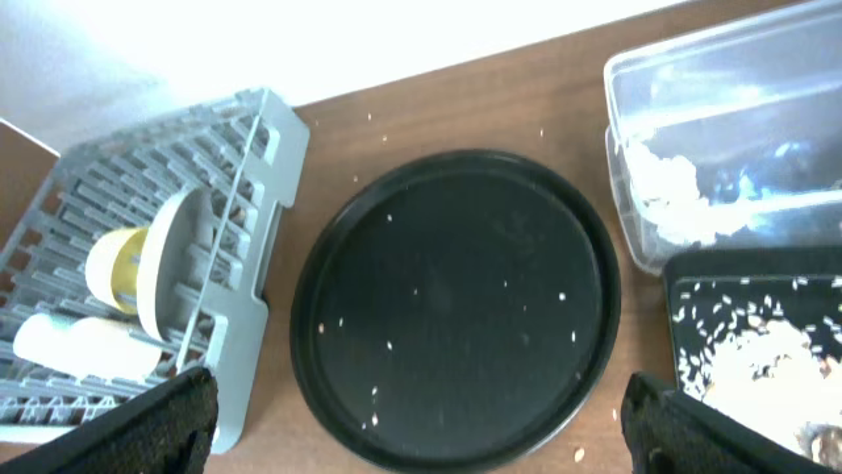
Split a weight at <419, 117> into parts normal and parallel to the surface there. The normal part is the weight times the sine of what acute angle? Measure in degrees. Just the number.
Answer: 90
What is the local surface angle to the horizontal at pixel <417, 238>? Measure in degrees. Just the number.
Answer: 0
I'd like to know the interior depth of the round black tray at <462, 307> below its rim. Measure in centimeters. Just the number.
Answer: 1.6
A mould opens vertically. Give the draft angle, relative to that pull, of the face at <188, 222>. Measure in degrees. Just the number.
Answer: 29
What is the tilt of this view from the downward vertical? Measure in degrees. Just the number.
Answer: 37
